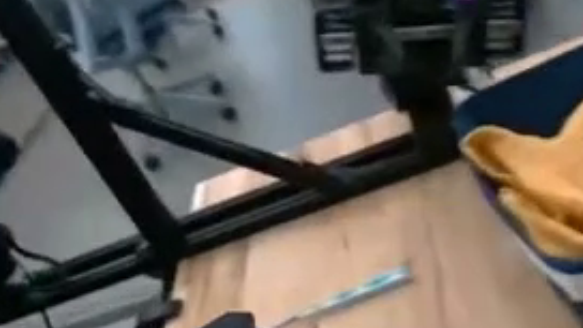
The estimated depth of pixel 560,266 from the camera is 44 cm.
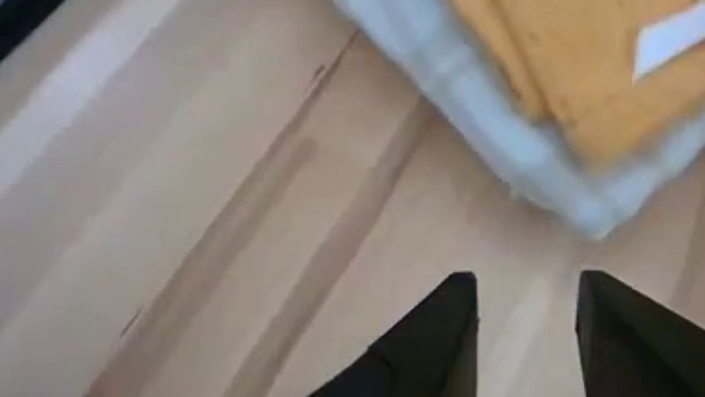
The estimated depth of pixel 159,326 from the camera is 24 cm.
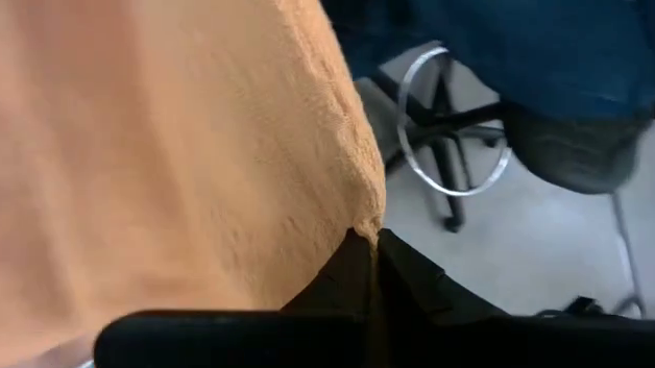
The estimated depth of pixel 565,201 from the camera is 149 cm.
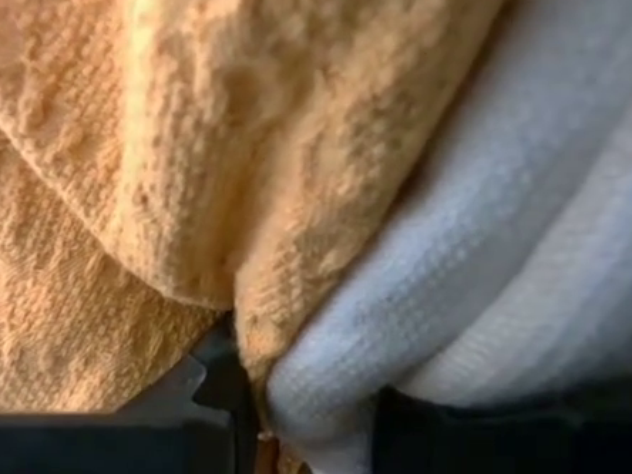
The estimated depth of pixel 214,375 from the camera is 6 cm.
